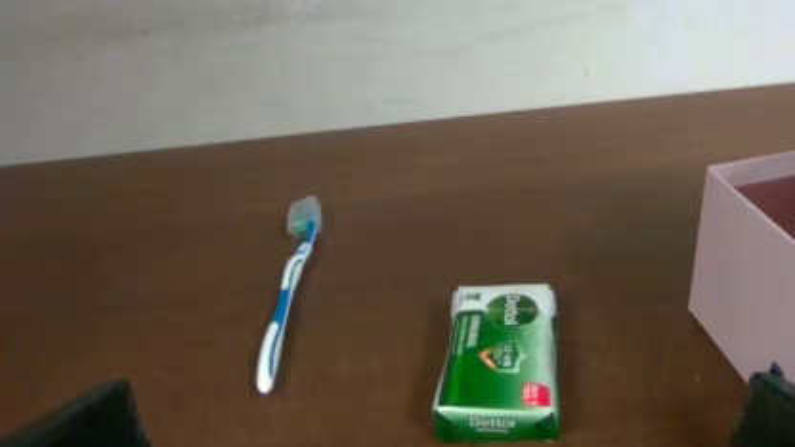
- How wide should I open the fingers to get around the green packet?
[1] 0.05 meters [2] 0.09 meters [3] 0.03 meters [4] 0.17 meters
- [1] 0.05 meters
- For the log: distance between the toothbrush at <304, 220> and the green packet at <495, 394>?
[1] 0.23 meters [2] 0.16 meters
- [1] 0.23 meters
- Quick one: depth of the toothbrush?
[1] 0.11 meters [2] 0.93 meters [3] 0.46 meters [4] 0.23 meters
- [3] 0.46 meters
